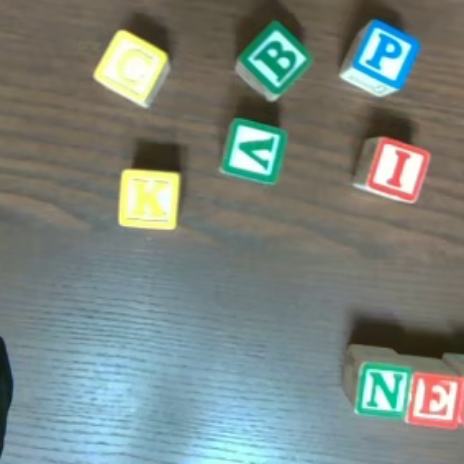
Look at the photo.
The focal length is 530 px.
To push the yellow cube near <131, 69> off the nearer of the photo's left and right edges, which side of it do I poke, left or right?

Right

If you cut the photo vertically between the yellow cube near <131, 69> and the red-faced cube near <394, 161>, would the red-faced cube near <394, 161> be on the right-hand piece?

Yes

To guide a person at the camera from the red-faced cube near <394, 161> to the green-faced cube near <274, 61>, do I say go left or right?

Left

